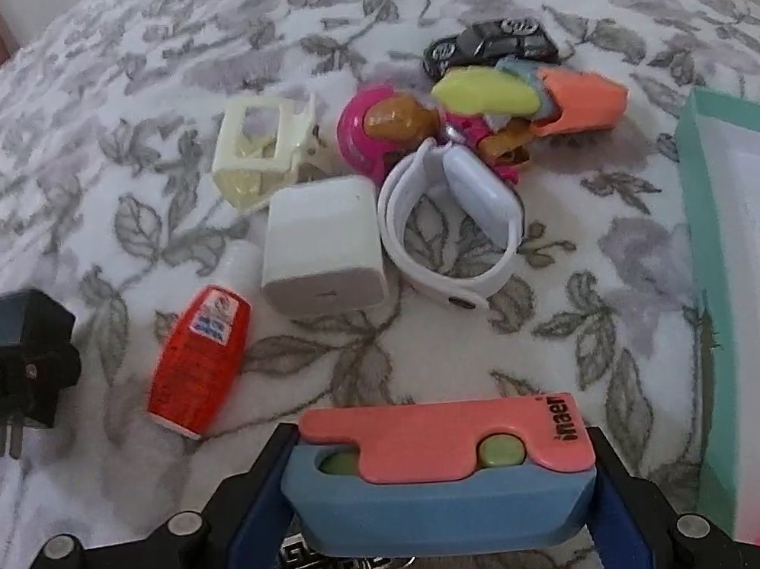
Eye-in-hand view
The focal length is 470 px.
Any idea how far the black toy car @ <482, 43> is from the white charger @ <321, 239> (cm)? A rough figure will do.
14

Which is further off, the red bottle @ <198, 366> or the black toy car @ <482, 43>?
black toy car

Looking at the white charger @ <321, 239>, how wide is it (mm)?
40

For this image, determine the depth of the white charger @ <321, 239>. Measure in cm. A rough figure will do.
15

